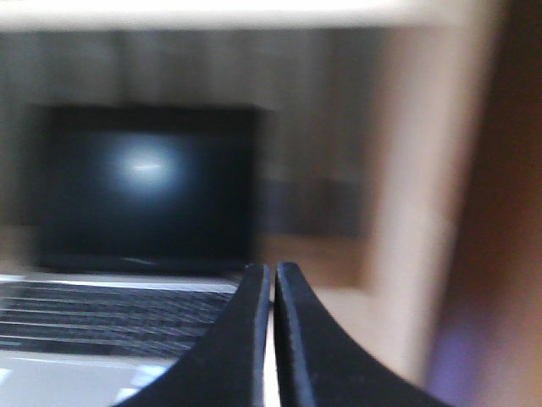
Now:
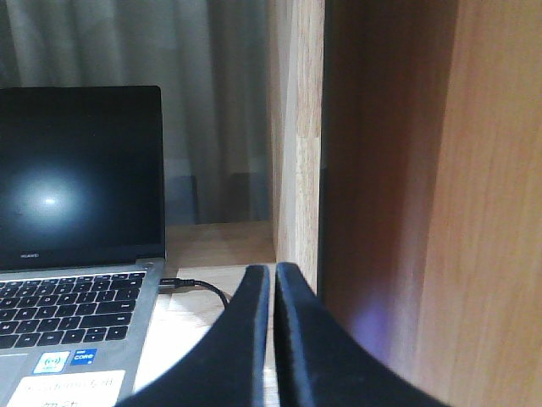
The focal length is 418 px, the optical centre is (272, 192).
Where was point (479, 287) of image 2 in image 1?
out of view
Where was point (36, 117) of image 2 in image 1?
[137, 130]
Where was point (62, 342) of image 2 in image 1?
[157, 356]
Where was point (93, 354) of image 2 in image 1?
hidden
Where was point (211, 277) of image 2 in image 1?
hidden
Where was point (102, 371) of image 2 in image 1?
hidden
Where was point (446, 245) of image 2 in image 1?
out of view
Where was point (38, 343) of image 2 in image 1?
[136, 355]
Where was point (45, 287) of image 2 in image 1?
[141, 294]
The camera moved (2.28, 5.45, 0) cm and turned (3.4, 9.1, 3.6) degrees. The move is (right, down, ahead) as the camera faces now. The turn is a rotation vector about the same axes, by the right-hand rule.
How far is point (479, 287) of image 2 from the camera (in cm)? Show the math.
Same point in image 1: out of view, so can't triangulate
Depth by eye ≈ 31.3 cm
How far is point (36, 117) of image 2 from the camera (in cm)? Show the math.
Same point in image 1: (137, 130)
Lens distortion: small
Without the rotation = (137, 130) rotated by (-3.4, -9.1, -3.6) degrees = (57, 163)
Disparity in y = 163 - 117 = 46 px
Pixels from centre = 163 - 192 = -29 px
Depth = (focal length * move down - pixels from centre * move ahead) / disparity = (418 * 5.45 - (-29) * 0) / 46 = (2278.1 - 0) / 46 = 2278.1 / 46 = 49.5 cm
